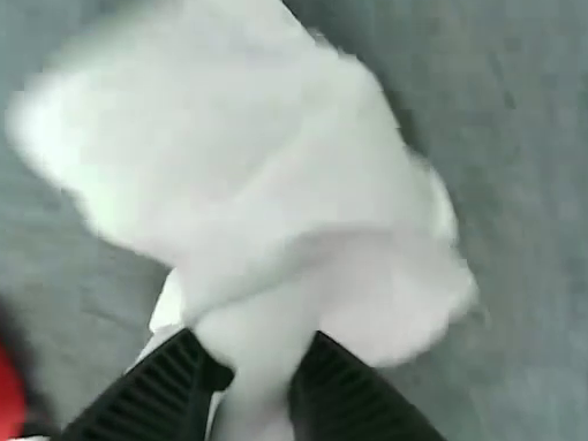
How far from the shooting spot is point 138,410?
0.093 metres

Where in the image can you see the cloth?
(248,192)

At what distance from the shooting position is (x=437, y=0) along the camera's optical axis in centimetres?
22.2

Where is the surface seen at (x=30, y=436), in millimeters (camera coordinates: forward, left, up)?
(247, 128, -105)

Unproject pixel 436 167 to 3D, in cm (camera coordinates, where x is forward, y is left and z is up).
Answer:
(22.8, -6.1, 2.3)

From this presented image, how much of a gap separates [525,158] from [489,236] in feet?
0.119

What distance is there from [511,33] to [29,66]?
0.207 metres

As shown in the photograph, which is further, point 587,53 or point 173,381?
point 587,53

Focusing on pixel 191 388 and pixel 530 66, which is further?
pixel 530 66

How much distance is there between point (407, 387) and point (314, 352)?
0.140m

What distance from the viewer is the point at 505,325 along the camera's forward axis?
9.28 inches

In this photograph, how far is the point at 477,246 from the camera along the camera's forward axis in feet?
0.759

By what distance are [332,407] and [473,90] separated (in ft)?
0.552

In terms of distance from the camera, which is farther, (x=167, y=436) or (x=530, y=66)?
(x=530, y=66)

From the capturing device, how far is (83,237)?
0.777 feet

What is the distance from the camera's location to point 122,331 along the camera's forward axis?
242mm

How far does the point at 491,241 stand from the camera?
0.757ft

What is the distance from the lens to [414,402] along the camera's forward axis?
24.2 centimetres
